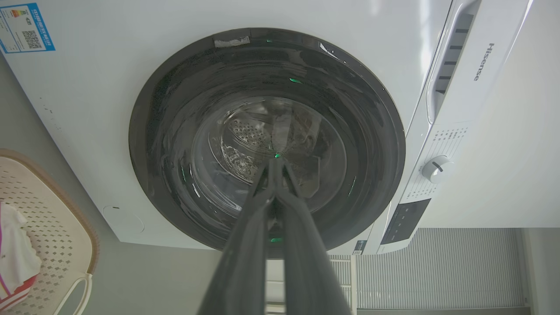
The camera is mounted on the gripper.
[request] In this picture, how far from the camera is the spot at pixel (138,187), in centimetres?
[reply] roughly 48.6 cm
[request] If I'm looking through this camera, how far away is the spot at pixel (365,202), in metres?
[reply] roughly 0.429 m
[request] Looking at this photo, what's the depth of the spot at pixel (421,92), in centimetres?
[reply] roughly 35.8 cm
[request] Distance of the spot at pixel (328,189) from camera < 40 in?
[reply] yes
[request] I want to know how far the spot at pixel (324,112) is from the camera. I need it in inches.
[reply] roughly 14.0 in
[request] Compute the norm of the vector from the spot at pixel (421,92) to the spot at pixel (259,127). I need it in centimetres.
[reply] roughly 29.5 cm
